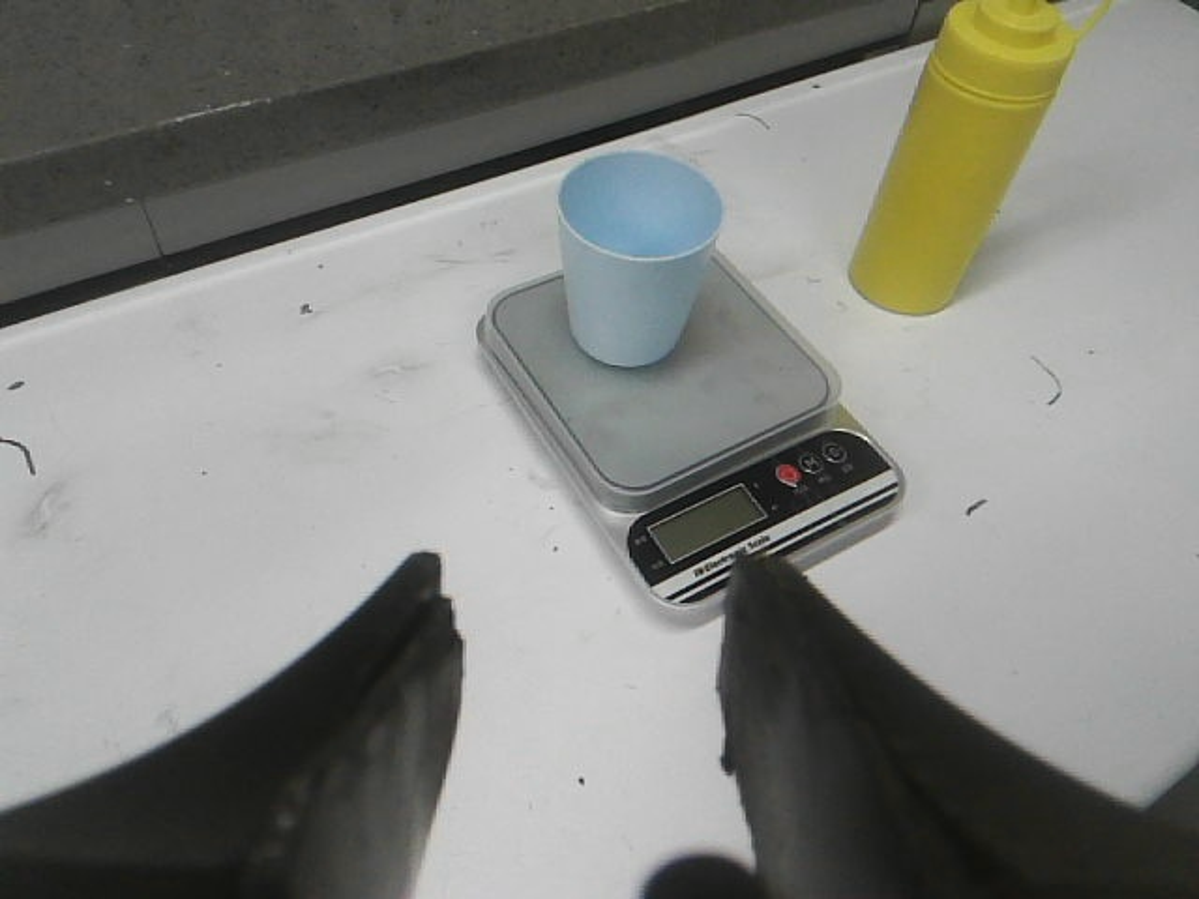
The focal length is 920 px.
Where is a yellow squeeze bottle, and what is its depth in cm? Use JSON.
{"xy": [1001, 55], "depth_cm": 42.4}
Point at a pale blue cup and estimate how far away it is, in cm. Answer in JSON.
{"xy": [639, 214], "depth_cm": 44.2}
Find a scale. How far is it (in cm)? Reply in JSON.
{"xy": [714, 454], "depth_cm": 42.8}
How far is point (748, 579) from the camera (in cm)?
11.7
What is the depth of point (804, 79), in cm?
71.4
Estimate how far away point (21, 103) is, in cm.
46.3
